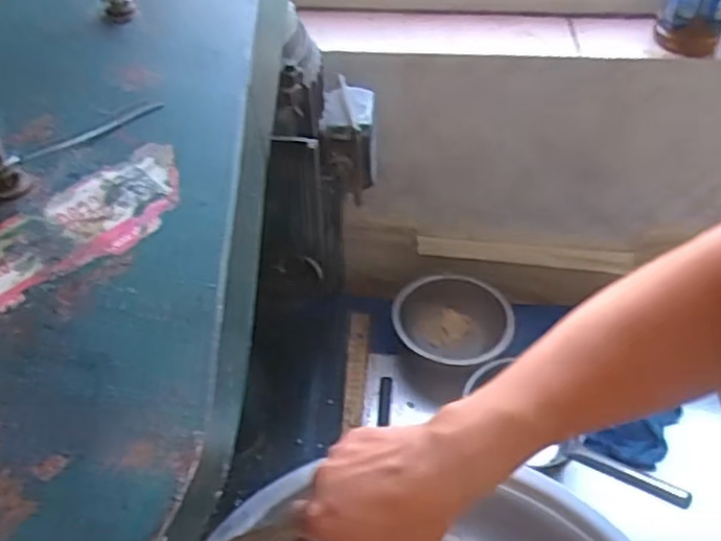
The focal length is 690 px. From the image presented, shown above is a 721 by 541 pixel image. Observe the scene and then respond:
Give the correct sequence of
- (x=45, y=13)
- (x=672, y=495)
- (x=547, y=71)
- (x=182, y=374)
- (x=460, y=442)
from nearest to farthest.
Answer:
(x=182, y=374) < (x=460, y=442) < (x=45, y=13) < (x=672, y=495) < (x=547, y=71)

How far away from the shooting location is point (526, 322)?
3.787 ft

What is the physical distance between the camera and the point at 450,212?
1104 millimetres

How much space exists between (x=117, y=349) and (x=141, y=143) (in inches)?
6.16

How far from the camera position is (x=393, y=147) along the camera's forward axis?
1012 millimetres

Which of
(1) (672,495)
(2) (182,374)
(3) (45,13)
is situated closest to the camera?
(2) (182,374)

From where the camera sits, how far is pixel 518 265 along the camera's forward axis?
45.50 inches

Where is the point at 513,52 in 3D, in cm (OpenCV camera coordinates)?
(20.1, -28.6, 91.0)

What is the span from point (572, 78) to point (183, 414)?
0.778 meters

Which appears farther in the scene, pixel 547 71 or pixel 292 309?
pixel 292 309

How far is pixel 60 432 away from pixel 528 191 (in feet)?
2.897

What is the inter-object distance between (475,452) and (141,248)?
0.727 feet

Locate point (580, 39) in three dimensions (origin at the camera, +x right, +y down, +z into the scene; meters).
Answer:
(0.294, -0.310, 0.928)

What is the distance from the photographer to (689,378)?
0.424 metres

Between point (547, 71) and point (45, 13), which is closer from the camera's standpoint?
point (45, 13)

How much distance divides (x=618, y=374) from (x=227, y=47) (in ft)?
1.160

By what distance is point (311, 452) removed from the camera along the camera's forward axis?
0.960 meters

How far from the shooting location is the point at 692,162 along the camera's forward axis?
101.1 cm

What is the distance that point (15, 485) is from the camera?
0.292 meters

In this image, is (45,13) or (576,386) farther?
(45,13)

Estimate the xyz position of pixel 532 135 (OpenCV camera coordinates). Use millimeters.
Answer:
(247, -195, 998)

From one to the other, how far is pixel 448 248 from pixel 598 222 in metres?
0.240

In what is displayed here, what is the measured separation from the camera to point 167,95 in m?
0.467
